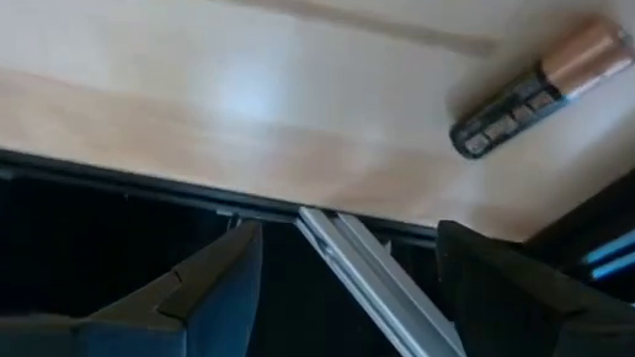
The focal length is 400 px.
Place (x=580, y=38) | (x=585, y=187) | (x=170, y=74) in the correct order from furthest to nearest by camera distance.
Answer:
(x=585, y=187) > (x=170, y=74) > (x=580, y=38)

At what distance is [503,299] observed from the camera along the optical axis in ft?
0.25

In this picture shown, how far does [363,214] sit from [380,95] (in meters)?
0.08

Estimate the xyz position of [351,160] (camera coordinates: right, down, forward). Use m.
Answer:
(0.013, -0.007, 0.160)

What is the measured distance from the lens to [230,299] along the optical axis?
0.259 feet

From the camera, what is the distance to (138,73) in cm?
13.0

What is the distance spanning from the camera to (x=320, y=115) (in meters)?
0.14

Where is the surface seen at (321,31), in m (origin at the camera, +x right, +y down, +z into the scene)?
(0.001, -0.040, 0.109)

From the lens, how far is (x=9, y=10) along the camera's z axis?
114 millimetres

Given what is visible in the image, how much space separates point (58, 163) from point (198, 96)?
9.7 cm

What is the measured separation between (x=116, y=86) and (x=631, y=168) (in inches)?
7.28

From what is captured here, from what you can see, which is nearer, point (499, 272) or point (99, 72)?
point (499, 272)

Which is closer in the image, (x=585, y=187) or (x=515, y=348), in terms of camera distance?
(x=515, y=348)

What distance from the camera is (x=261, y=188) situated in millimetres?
186

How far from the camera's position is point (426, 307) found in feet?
0.57

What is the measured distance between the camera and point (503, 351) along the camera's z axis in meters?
0.08

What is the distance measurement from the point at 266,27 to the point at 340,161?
0.217 feet
